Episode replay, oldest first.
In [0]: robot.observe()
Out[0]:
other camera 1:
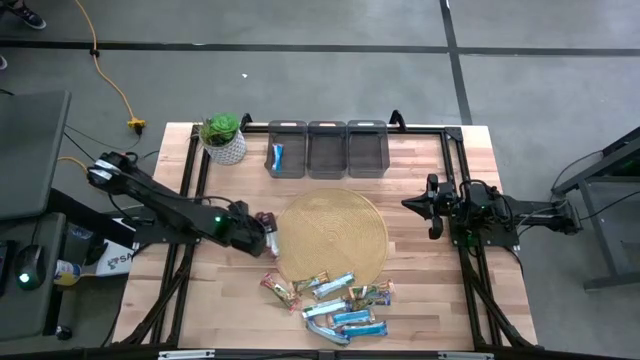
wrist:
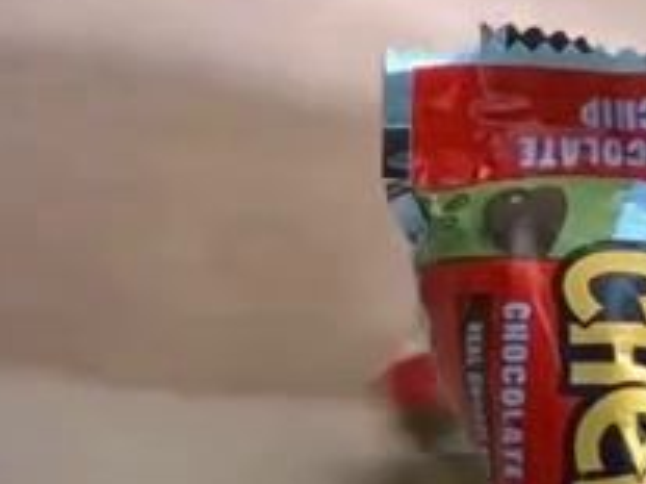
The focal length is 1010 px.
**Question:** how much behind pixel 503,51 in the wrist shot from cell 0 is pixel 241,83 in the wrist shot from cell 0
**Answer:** Around 55 mm.

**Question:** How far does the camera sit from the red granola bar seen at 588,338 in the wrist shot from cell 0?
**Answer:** Around 83 mm.

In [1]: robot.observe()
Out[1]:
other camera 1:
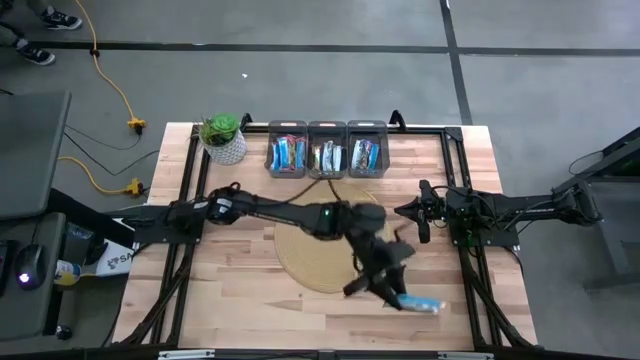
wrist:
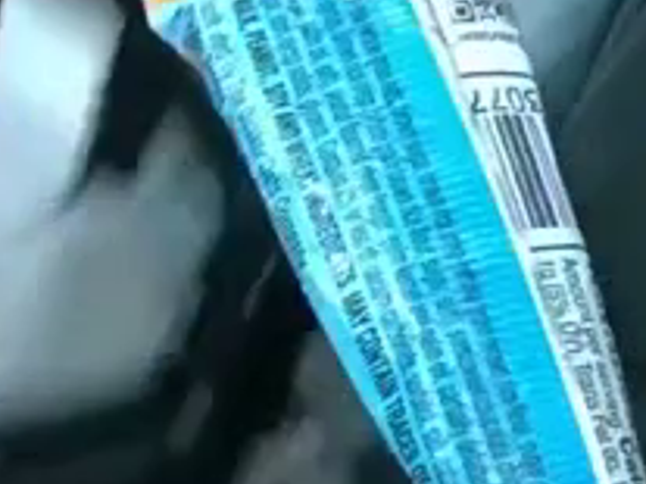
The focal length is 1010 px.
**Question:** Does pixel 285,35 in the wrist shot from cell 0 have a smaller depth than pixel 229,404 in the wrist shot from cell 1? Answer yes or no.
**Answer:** Yes.

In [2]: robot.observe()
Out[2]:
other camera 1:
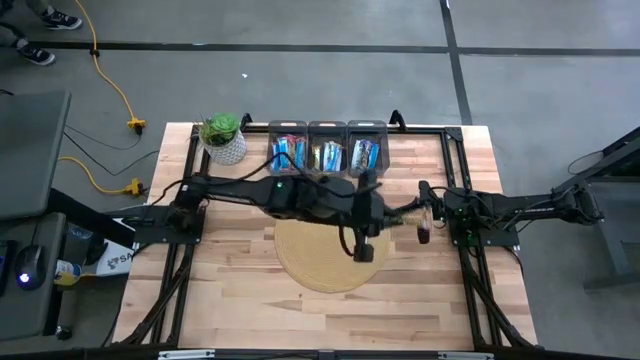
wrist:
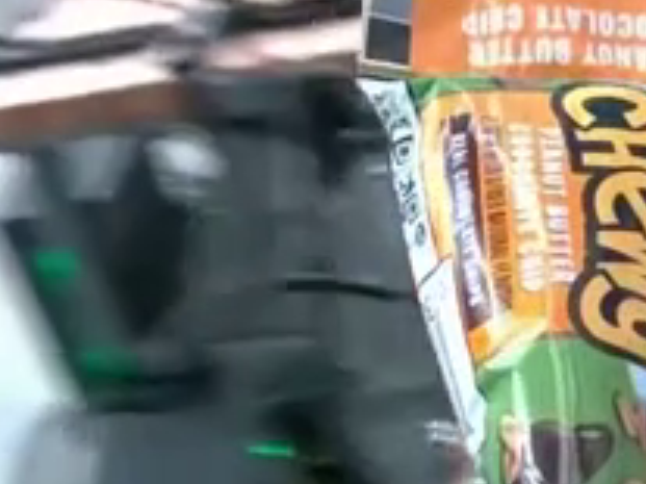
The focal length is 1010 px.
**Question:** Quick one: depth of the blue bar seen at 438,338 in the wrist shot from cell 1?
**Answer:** Around 89 mm.

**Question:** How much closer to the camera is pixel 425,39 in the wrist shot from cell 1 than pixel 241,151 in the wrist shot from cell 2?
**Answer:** 463 mm.

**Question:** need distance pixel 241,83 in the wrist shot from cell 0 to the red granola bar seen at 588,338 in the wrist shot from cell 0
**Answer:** Around 77 mm.

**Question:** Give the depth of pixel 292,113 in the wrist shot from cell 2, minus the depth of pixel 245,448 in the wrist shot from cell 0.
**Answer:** 427 mm.

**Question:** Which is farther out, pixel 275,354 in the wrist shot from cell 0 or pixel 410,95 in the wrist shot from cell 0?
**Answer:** Pixel 275,354 in the wrist shot from cell 0.

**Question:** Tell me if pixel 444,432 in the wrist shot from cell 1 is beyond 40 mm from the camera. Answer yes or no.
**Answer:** Yes.

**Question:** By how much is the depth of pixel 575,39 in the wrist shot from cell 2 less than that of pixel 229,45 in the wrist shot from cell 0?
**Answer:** 21 mm.

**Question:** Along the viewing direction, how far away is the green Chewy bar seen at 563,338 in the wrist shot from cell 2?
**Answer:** Around 103 mm.

